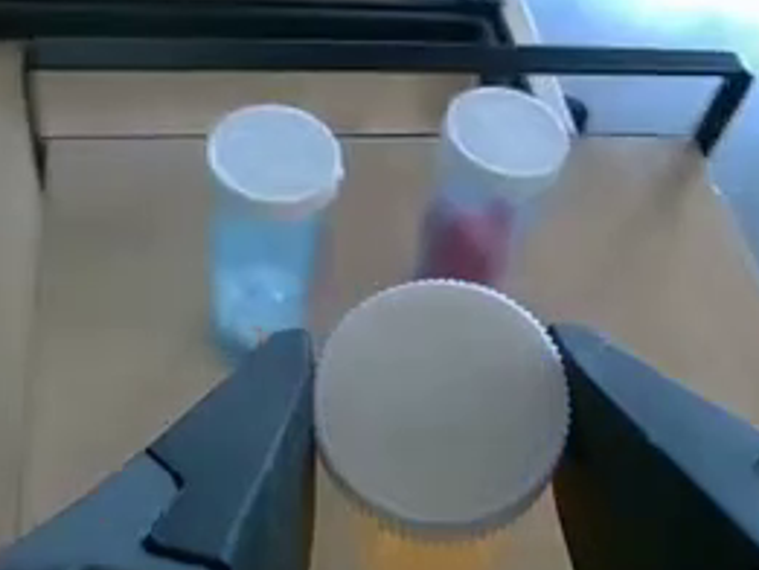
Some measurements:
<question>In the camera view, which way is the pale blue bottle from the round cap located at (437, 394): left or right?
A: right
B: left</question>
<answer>B</answer>
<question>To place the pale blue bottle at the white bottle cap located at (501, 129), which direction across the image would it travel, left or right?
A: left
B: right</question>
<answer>B</answer>
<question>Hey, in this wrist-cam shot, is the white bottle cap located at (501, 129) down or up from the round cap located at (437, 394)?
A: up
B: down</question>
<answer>A</answer>
